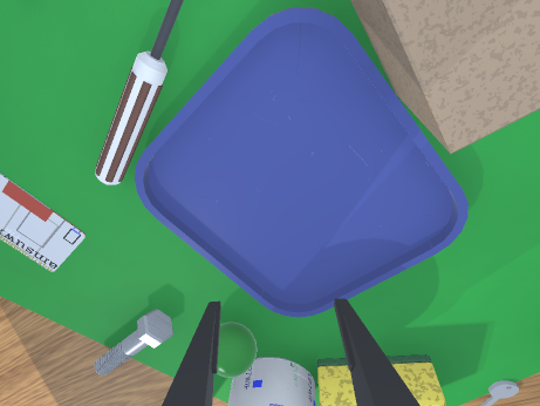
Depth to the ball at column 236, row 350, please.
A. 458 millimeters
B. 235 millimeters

B.

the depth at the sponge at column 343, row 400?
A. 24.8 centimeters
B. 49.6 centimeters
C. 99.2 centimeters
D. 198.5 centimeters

A.

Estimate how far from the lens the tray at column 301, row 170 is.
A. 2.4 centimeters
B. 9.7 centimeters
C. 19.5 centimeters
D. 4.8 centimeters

C.

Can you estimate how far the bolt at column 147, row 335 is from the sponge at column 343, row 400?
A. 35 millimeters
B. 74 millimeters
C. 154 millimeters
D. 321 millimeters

C.

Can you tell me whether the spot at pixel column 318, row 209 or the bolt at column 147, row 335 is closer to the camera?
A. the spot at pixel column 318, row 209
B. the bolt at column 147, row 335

A.

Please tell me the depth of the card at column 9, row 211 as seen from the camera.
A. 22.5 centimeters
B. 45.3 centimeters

A.

